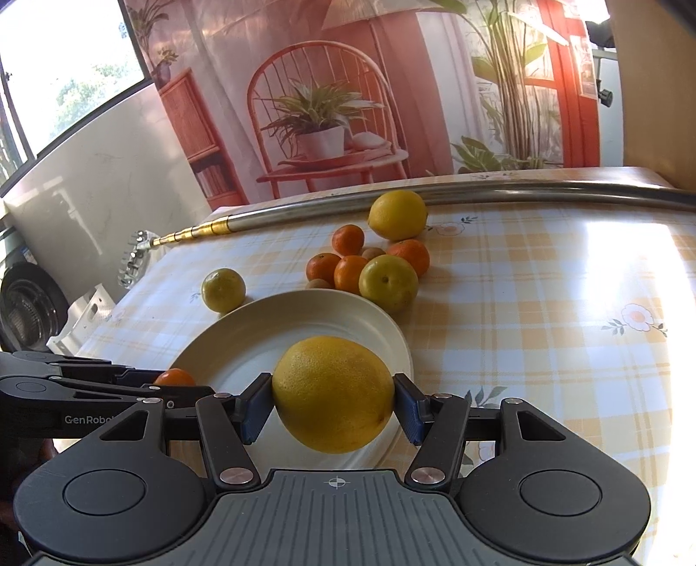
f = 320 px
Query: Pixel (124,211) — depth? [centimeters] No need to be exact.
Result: 115 centimeters.
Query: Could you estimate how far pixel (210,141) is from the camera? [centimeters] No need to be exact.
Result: 89 centimeters.
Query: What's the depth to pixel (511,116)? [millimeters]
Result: 555 millimeters.
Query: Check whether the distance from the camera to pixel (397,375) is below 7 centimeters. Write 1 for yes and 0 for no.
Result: 0
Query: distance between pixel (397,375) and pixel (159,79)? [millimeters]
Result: 1164 millimeters.
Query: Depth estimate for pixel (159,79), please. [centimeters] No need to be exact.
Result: 76 centimeters.
